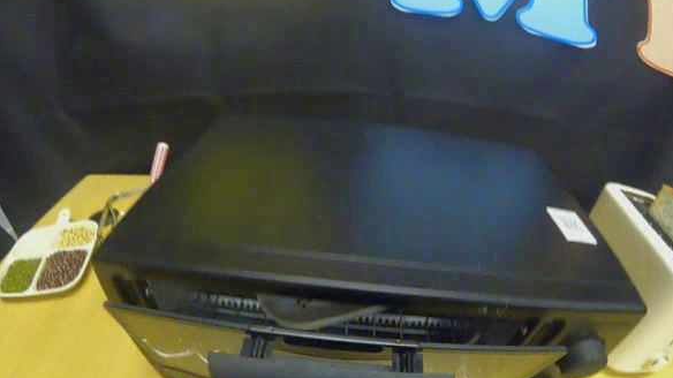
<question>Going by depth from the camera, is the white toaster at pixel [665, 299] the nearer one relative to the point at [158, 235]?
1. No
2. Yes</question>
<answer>1</answer>
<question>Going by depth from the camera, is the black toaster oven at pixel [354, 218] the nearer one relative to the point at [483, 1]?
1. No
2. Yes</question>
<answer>2</answer>
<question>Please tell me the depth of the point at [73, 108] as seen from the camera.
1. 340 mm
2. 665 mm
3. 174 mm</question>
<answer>2</answer>
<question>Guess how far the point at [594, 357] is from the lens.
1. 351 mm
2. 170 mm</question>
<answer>2</answer>
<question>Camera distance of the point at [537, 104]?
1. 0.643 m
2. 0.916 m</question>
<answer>1</answer>
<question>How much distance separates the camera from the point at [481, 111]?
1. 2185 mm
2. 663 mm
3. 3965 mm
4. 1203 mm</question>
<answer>2</answer>
